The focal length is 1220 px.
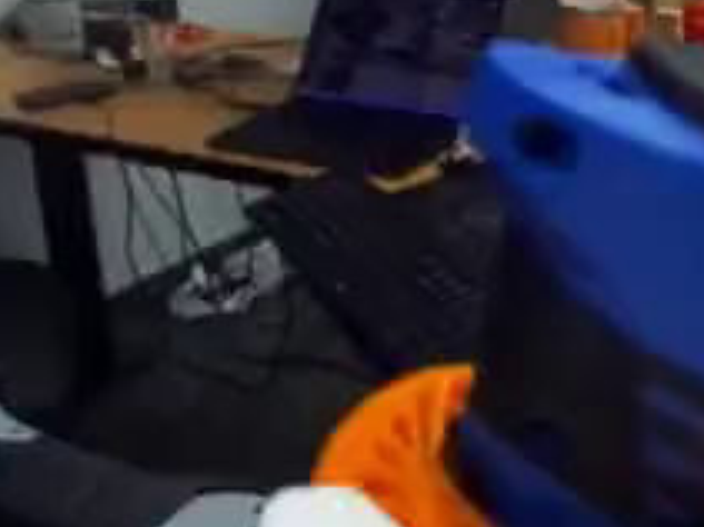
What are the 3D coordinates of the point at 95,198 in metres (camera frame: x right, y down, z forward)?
(-0.562, -0.145, 2.922)

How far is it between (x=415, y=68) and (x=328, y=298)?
2.818 ft

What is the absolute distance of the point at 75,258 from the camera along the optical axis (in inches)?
107.98

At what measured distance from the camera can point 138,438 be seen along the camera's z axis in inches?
99.32

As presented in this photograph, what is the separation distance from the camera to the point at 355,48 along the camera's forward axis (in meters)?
1.971

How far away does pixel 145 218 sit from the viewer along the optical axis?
304.3cm

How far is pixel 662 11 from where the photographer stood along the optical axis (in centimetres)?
222.3

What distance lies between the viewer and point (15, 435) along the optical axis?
538 mm

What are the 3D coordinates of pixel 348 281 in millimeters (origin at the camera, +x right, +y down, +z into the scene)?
(-1, 17, 1143)

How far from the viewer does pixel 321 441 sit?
2.457 meters

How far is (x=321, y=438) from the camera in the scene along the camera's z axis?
8.101 ft

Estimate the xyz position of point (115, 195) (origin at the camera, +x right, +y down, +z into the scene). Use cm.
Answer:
(-52.7, -15.5, 296.6)

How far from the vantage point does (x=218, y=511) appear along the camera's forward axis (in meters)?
0.474
